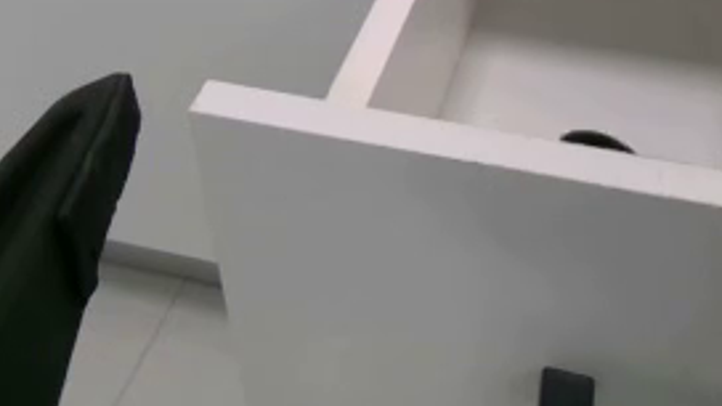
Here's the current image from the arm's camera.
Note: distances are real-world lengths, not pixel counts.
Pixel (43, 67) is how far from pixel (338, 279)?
0.452 meters
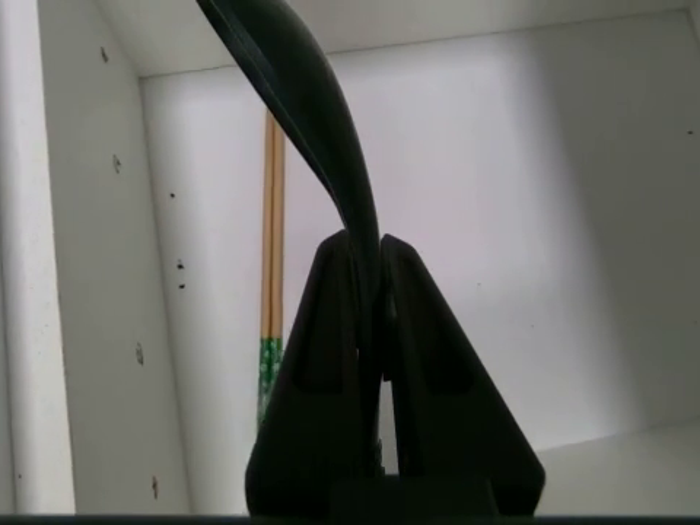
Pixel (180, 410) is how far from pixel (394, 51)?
0.281 meters
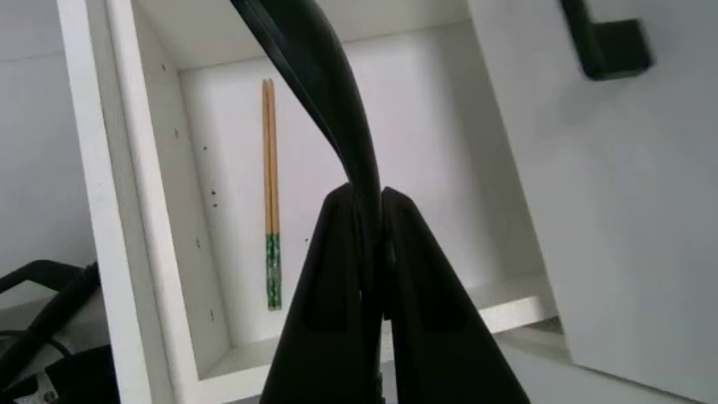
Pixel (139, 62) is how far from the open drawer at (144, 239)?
0.135 meters
